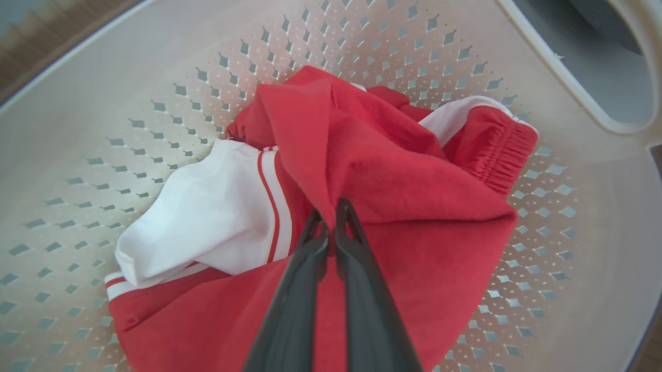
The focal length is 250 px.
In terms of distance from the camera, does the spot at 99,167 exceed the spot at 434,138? no
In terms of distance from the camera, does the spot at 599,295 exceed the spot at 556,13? no
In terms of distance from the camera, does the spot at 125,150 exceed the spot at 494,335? no
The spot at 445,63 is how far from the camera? 157 millimetres
